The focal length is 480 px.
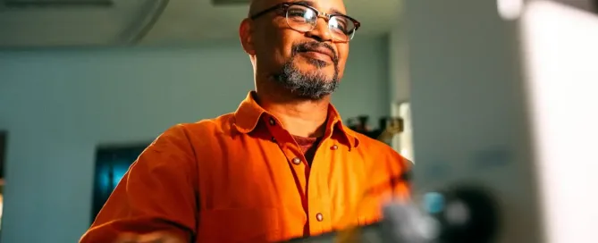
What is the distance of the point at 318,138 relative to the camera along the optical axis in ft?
2.11

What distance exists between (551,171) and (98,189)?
3.80 ft

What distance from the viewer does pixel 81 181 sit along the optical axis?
3.98 ft

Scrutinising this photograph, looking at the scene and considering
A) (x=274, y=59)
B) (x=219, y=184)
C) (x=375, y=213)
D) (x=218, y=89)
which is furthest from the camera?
(x=218, y=89)

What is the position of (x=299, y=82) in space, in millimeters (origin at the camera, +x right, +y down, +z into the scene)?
(1, -52, 636)

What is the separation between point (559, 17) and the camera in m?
0.26

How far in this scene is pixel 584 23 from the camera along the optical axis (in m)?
0.27

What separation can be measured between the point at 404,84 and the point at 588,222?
2.50ft

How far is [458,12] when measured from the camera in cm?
28

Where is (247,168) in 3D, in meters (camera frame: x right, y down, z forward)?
(-0.06, 0.06, 0.57)

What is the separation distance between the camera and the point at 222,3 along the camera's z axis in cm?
116

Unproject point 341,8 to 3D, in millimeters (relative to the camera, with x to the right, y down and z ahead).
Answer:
(62, -163, 689)

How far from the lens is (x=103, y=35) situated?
1.27 meters

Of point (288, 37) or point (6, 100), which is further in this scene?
point (6, 100)

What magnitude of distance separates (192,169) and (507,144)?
15.6 inches

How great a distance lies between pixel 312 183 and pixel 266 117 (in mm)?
118

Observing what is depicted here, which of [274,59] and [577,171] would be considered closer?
[577,171]

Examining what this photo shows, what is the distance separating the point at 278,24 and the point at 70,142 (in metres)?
0.84

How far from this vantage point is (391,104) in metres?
1.04

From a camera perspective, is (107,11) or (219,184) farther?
(107,11)

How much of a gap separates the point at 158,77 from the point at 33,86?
35 centimetres

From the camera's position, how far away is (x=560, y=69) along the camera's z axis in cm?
25

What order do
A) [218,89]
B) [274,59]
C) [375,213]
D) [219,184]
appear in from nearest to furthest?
[375,213], [219,184], [274,59], [218,89]
